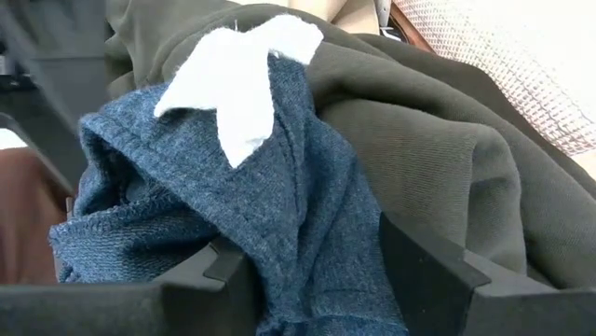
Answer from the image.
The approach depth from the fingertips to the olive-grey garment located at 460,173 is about 0.7 cm.
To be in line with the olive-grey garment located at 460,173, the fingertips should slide 4.9 cm right.
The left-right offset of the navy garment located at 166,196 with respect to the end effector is 4.9 cm left.
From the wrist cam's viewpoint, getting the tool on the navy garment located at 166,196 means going up.
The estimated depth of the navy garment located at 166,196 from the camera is 8.6 cm.
